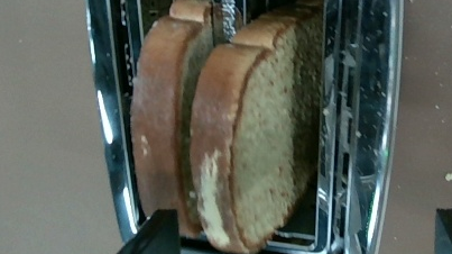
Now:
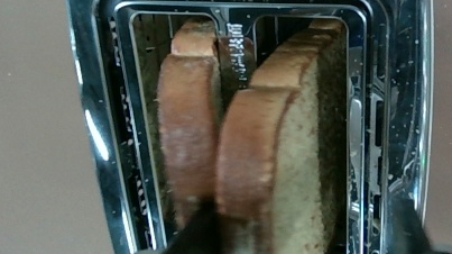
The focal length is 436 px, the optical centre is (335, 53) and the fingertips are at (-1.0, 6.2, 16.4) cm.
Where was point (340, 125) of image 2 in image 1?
[317, 93]
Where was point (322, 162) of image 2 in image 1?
[294, 122]
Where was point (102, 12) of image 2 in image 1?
out of view
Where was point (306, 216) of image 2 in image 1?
[273, 164]
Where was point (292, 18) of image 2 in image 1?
out of view
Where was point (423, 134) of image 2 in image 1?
[388, 97]
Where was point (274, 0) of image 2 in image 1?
out of view
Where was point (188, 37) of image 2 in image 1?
[185, 3]
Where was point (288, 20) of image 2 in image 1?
out of view
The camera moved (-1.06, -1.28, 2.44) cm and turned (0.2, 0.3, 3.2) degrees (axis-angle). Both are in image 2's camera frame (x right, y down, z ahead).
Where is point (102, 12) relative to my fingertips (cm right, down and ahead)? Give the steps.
Match in image 1: out of view, so can't triangulate
Depth by eye ≈ 17.2 cm
Right of the camera = (x − centre x) × depth ÷ focal length = (102 − 335) × 17.2 ÷ 436 = -9.2 cm
Down from the camera = (y − centre y) × depth ÷ focal length = (12 − 53) × 17.2 ÷ 436 = -1.6 cm
From the fingertips = (right, down, depth) − fingertips = (-9.2, -1.6, 17.2) − (-1.0, 6.2, 16.4) = (-8.2, -7.8, 0.8) cm
Is that point where the fingertips would close? no
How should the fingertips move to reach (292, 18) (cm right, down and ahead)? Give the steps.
Match in image 1: out of view, so can't triangulate
Depth by eye ≈ 18.0 cm
Right of the camera = (x − centre x) × depth ÷ focal length = (292 − 335) × 18.0 ÷ 436 = -1.8 cm
Down from the camera = (y − centre y) × depth ÷ focal length = (18 − 53) × 18.0 ÷ 436 = -1.4 cm
From the fingertips = (right, down, depth) − fingertips = (-1.8, -1.4, 18.0) − (-1.0, 6.2, 16.4) = (-0.8, -7.6, 1.6) cm
Is that point where the fingertips would close? no
